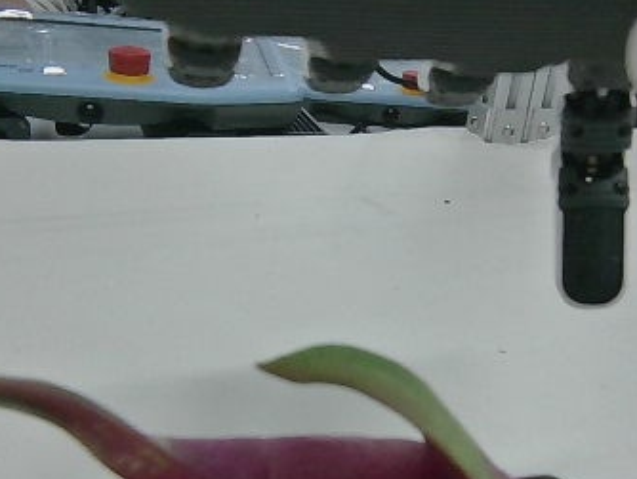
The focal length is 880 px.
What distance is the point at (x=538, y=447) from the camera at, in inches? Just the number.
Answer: 12.7
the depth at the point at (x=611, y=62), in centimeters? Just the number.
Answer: 10.3
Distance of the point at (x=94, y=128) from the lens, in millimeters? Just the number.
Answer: 653
